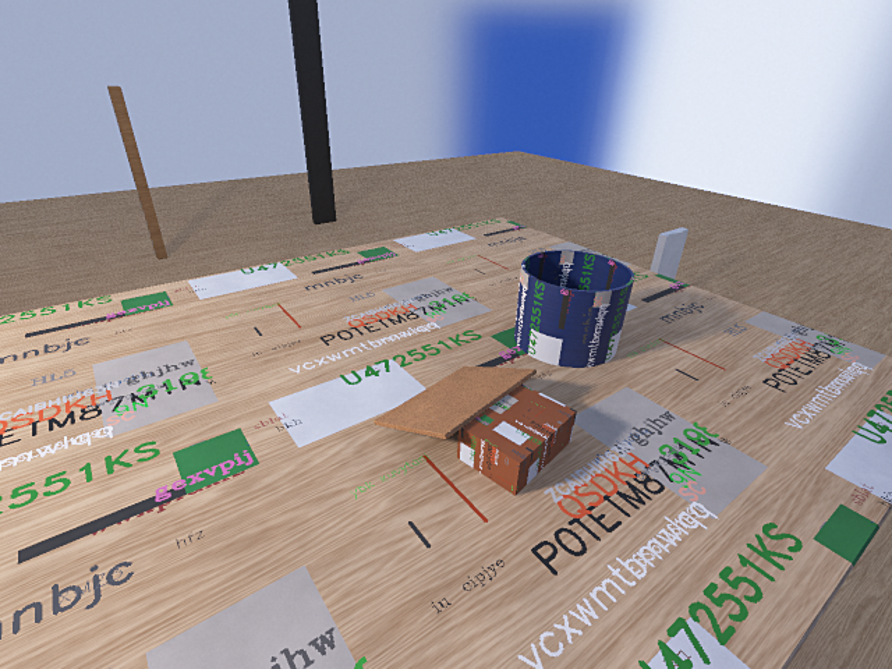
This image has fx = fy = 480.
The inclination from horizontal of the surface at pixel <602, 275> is 90°.
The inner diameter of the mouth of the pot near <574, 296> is 4.7 in.
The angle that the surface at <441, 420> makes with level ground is 23°.
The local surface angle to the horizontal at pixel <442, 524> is 0°.
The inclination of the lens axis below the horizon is 30°.
